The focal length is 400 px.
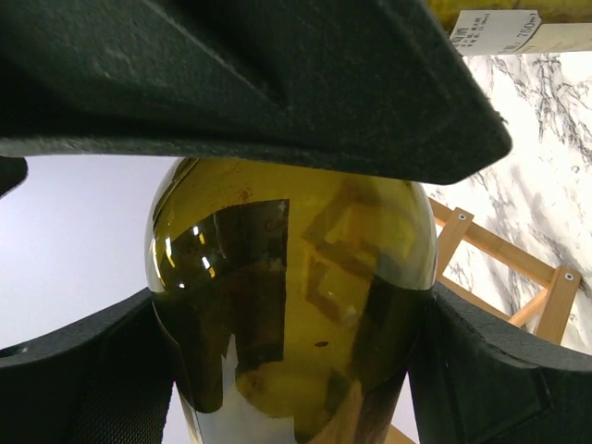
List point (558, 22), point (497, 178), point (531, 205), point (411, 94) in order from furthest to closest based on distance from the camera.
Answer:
point (497, 178)
point (531, 205)
point (558, 22)
point (411, 94)

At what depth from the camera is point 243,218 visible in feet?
0.26

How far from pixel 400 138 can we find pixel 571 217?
0.37m

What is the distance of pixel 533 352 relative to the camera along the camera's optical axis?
0.231ft

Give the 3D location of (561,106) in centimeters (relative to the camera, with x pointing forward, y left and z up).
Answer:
(34.8, -24.0, 10.4)

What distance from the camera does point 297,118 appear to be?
2.39 inches

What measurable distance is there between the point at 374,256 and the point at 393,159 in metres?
0.03

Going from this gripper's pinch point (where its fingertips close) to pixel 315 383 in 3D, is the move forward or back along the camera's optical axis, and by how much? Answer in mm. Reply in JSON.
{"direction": "back", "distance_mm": 62}

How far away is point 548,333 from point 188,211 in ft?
1.10

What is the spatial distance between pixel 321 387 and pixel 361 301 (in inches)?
0.87

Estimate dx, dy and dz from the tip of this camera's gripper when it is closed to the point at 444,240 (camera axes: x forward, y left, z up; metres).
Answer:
(0.216, -0.138, 0.004)

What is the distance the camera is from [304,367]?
0.281ft

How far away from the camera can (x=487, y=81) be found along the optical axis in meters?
0.46

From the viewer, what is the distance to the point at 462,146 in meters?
0.06

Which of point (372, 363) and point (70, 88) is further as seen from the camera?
point (372, 363)

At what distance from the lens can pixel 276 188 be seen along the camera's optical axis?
0.08m

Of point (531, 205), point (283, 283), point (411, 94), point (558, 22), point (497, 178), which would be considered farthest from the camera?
point (497, 178)

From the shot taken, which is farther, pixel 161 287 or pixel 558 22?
pixel 558 22

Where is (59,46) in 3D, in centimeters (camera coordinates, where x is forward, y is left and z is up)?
(5.9, 3.4, 2.5)

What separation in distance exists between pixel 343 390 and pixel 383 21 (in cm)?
7.5

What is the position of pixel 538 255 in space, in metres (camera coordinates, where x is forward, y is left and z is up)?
(0.397, -0.250, -0.035)

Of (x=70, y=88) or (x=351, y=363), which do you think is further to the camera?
(x=351, y=363)

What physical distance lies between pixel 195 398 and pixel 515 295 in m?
0.44

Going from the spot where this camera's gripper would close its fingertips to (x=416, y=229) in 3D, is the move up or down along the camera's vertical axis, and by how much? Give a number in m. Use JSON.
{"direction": "up", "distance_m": 0.019}

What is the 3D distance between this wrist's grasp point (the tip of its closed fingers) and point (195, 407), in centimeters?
6.0

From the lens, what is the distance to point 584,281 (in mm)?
340

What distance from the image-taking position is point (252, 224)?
7.8 centimetres
